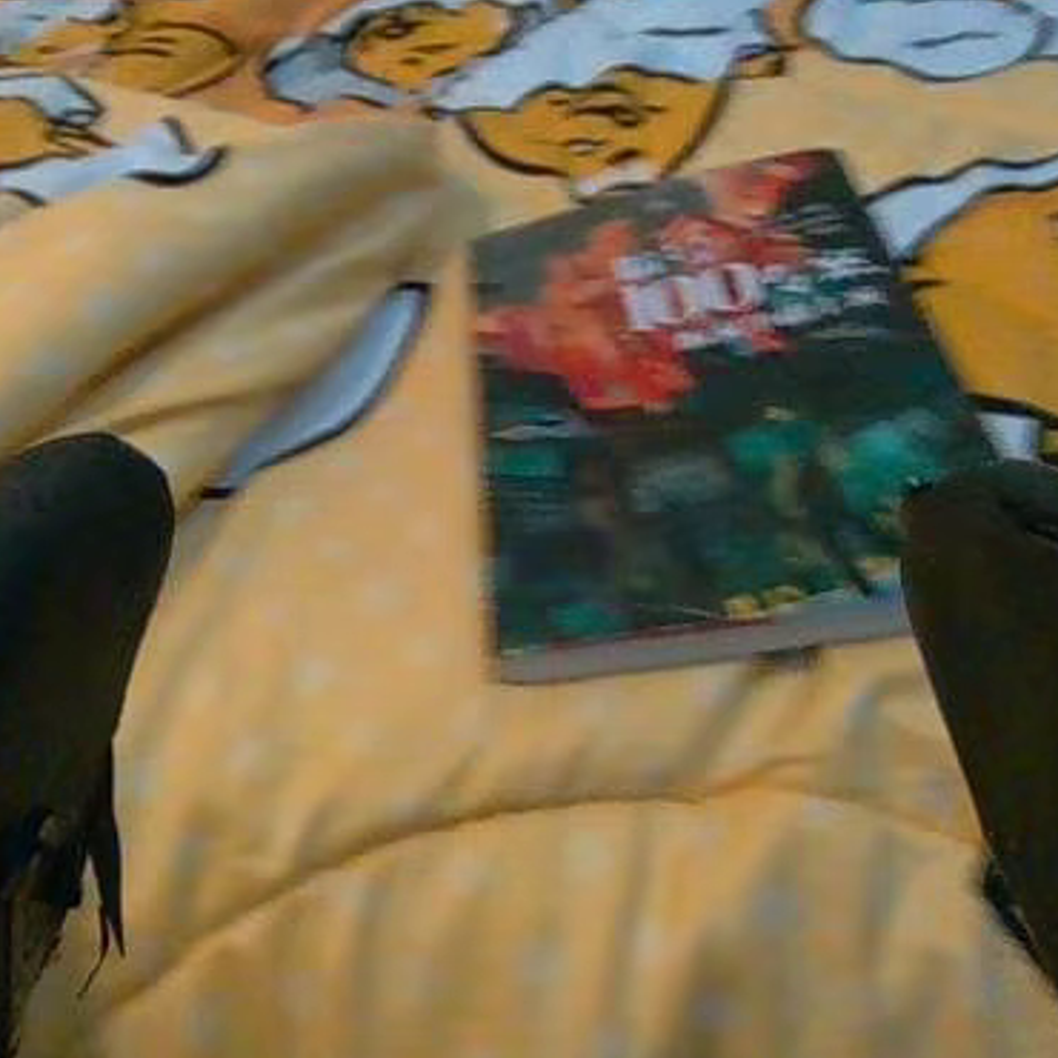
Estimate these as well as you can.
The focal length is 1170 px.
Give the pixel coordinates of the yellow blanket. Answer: 378,822
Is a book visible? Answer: Yep
